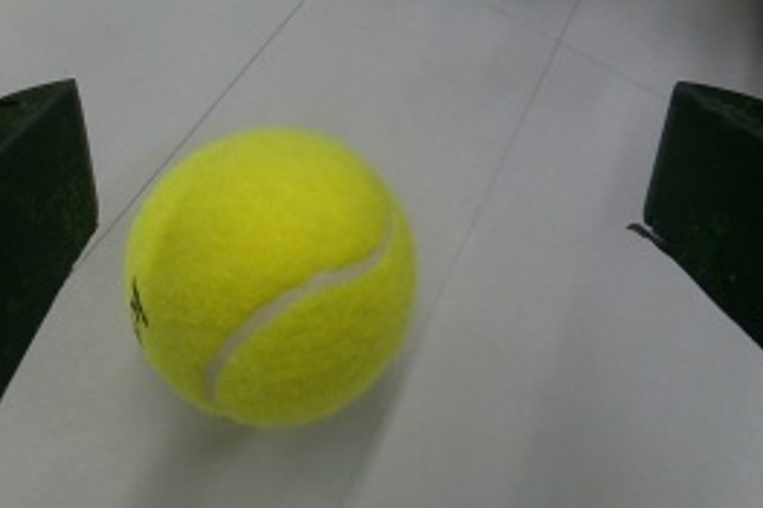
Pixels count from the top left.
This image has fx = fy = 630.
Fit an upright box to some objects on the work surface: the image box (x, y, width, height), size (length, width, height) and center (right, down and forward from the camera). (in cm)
1. yellow tennis ball: [125, 128, 290, 299], [5.7, 5.5, 6.5], [-2.6, 1.1, 14.7] cm

